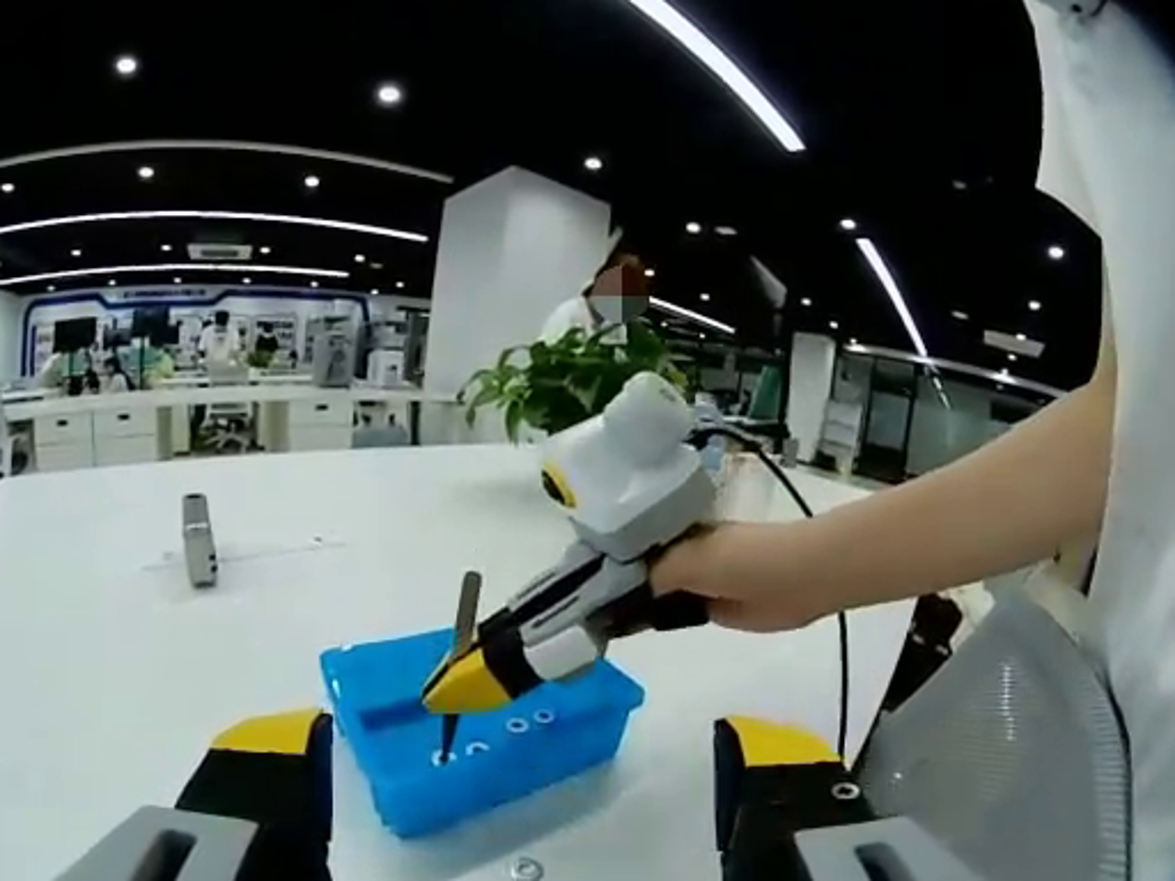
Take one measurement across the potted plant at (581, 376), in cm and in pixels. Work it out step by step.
Real size ≈ 34.9 cm
Endpoints: (467, 408), (666, 353)
Size in pixels = √((666 − 467)² + (408 − 353)²) = 206 px
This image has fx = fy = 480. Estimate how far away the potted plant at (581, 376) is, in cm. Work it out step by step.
Distance from the camera = focal length × real size / size in pixels = 480 × 34.9 / 206 = 81.3 cm
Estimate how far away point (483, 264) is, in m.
3.053
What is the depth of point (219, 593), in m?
0.400
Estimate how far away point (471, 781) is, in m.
0.207
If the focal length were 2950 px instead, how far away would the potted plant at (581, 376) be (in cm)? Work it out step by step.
Distance from the camera = focal length × real size / size in pixels = 2950 × 34.9 / 206 = 499.8 cm
